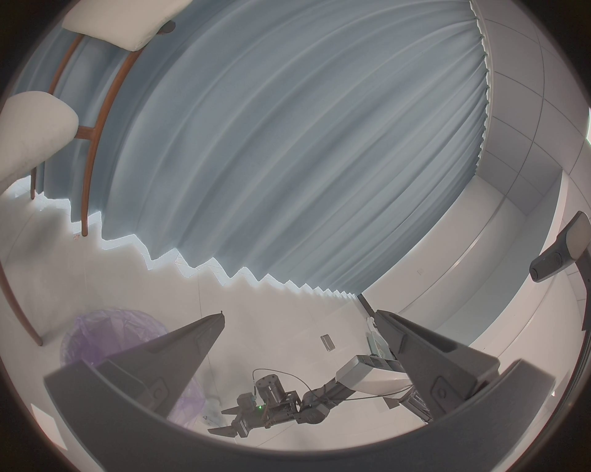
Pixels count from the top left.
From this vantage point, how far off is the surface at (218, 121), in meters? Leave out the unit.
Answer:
0.33
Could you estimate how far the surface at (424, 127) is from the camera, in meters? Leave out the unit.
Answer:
0.60
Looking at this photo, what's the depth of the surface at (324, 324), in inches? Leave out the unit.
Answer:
44
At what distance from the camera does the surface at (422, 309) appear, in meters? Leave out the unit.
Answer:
1.69
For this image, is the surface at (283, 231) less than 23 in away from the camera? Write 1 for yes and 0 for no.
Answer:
0
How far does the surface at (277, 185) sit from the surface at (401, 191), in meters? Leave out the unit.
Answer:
0.85
